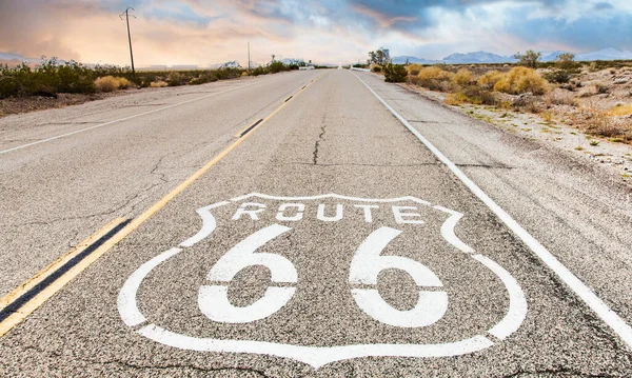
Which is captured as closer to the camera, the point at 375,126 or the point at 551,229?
the point at 551,229

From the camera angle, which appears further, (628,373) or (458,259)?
(458,259)

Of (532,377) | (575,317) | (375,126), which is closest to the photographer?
(532,377)

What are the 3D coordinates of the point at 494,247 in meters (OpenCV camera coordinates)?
(1.52, 0.50, 3.52)

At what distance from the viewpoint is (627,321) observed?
2527 millimetres

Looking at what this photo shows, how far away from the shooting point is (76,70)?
2245 centimetres

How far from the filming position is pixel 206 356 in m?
2.21

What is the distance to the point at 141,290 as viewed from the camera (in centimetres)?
286

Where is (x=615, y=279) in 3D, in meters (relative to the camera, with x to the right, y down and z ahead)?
(2.20, 0.67, 3.04)

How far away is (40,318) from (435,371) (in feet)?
7.74

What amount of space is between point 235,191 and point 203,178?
82cm

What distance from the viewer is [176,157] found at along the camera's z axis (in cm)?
700

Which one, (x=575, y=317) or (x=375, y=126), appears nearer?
(x=575, y=317)

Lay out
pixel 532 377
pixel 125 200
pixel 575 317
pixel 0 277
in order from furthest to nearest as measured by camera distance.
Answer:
pixel 125 200 > pixel 0 277 > pixel 575 317 > pixel 532 377

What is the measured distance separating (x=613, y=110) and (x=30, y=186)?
14859 mm

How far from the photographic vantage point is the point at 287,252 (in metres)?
3.41

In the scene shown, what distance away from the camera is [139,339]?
2350 mm

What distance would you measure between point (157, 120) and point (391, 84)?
22.1 metres

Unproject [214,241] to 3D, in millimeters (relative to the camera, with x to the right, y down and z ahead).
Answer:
(-888, 460, 3611)

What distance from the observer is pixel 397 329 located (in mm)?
2438

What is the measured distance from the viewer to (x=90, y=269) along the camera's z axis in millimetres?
3174

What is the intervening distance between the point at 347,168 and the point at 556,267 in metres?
3.43

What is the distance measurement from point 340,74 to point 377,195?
54.3m
